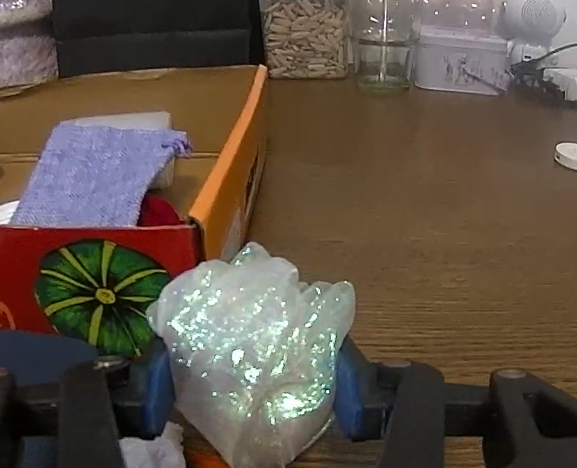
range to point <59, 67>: 24.2 inches
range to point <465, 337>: 9.0 inches
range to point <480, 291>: 10.1 inches
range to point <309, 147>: 16.4 inches
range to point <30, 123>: 15.5 inches
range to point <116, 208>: 9.6 inches
